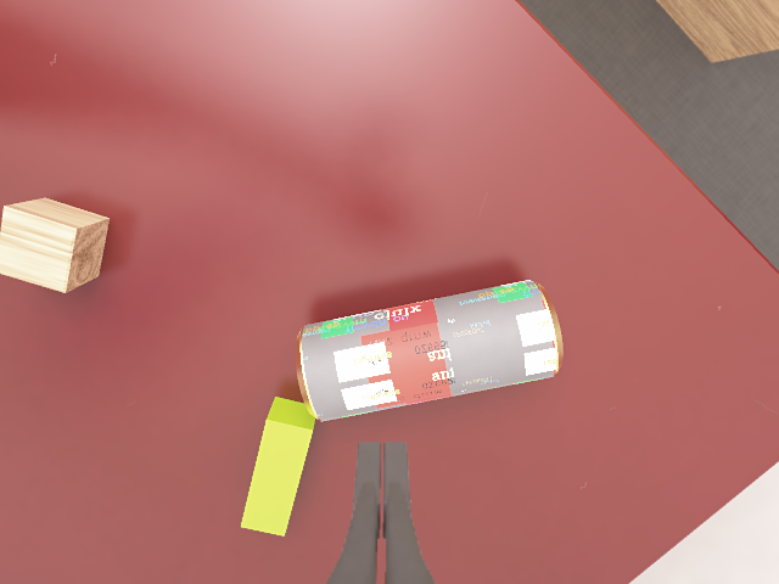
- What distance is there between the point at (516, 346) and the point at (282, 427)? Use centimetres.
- 14 centimetres
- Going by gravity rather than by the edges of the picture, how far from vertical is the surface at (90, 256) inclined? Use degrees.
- 0°
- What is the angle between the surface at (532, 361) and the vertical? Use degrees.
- 77°
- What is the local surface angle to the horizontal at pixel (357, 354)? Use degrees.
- 34°
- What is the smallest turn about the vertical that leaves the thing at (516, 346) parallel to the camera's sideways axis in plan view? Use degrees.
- 12°
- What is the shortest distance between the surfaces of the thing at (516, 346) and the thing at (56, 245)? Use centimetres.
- 12 centimetres
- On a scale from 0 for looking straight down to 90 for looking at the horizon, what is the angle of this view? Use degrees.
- 17°
